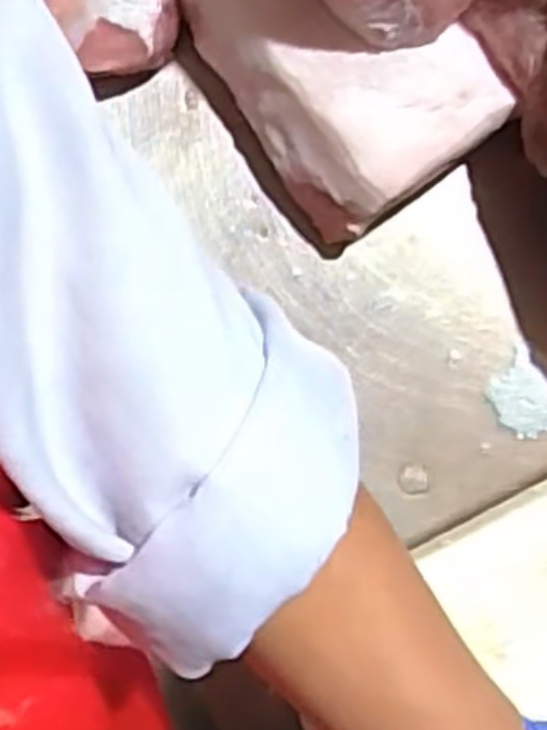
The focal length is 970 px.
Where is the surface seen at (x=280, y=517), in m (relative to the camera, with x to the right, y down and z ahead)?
(0.002, 0.042, 0.292)

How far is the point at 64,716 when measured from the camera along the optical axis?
0.355 meters

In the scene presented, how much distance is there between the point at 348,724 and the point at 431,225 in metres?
0.330

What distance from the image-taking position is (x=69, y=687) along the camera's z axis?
0.359 m

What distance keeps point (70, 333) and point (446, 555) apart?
0.617 ft

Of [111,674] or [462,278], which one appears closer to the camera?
[111,674]

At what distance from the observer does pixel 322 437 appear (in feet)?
1.000

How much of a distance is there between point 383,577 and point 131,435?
0.315ft

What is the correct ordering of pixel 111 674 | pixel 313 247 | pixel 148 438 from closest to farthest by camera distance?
pixel 148 438 → pixel 111 674 → pixel 313 247

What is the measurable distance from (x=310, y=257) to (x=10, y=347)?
346mm

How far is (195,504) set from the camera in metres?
0.289

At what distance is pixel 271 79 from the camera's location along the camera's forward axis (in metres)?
0.530

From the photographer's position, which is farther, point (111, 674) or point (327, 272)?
point (327, 272)

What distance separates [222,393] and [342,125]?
10.80 inches

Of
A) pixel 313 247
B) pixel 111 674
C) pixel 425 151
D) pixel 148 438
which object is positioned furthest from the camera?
pixel 313 247

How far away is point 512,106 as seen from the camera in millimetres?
535

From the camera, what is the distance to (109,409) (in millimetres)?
284

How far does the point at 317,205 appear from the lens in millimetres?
552

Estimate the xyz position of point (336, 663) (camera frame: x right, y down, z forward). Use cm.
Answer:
(1.8, 8.7, 31.3)

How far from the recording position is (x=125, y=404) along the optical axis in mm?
283

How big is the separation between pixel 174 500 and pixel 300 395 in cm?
5.1

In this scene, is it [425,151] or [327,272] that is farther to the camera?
[327,272]

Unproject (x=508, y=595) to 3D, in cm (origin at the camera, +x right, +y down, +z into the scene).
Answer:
(8.8, 8.5, 39.5)
